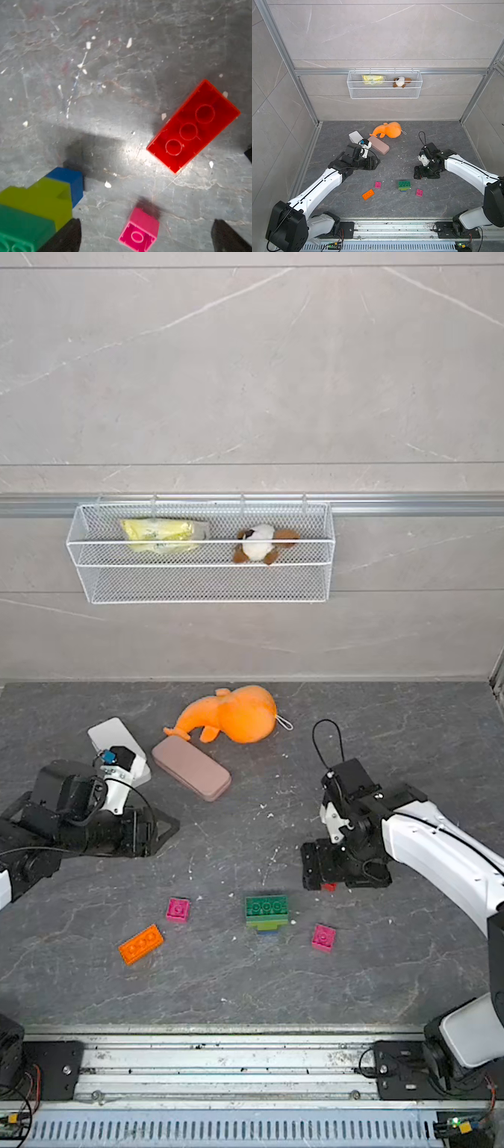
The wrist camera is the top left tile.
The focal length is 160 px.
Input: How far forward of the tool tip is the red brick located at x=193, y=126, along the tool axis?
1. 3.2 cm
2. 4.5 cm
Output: 2
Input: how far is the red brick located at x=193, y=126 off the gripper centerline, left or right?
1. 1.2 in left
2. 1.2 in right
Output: 2
